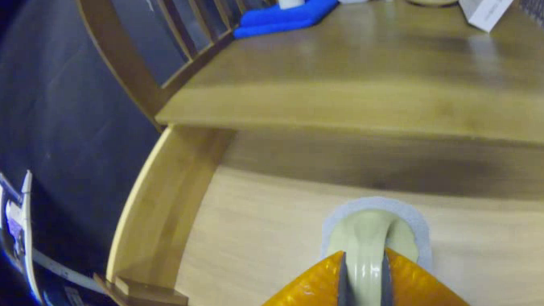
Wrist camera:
please estimate depth for pixel (x=349, y=250) About 13 cm.
From this vantage point, how far off is the folded blue cloth near (x=286, y=16)? About 32 cm.
Judging from the image, how far is pixel (x=263, y=110) from pixel (x=437, y=244)? About 21 cm.
